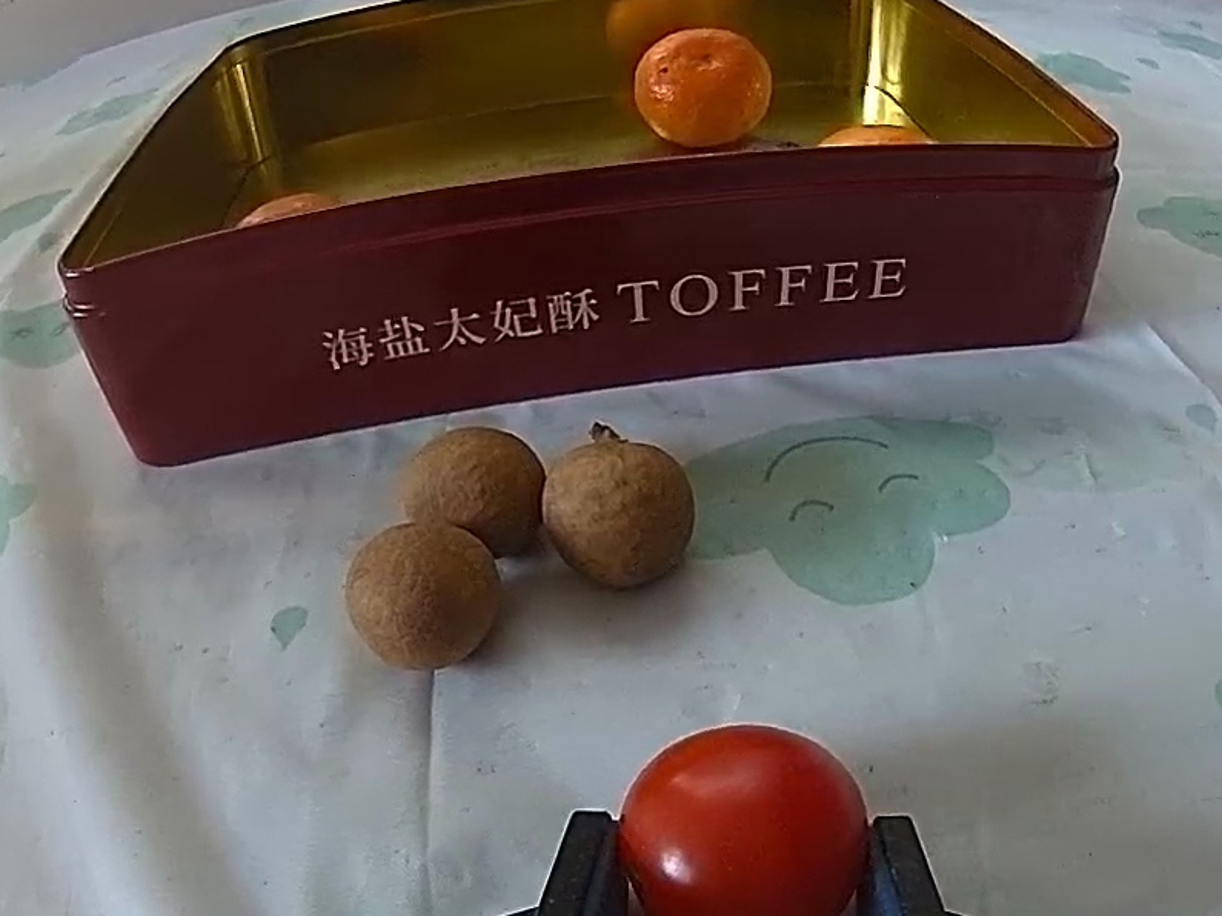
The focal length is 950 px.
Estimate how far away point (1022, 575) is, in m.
0.165
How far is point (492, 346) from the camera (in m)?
0.183
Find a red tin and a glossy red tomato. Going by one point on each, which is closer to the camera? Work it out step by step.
Red tin: pixel (577, 309), depth ~ 18.2 cm
Glossy red tomato: pixel (746, 842), depth ~ 10.3 cm
Comparison: 10.3 < 18.2
Closer to the camera: glossy red tomato
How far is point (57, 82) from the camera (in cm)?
41.0
